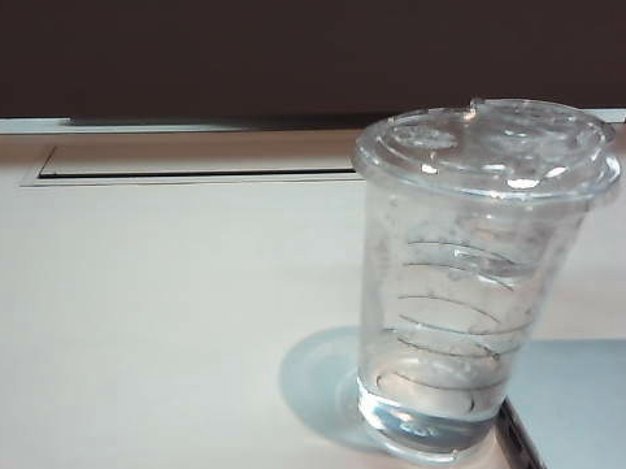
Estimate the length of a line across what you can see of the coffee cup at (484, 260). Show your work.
Actual size ≈ 15.8 cm
Edges: (481, 440), (487, 100)
Size in the image = √((487 - 481)² + (440 - 100)²) = 340 px
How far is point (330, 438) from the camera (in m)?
0.297
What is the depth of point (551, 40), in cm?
63.9
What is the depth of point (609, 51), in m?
0.648
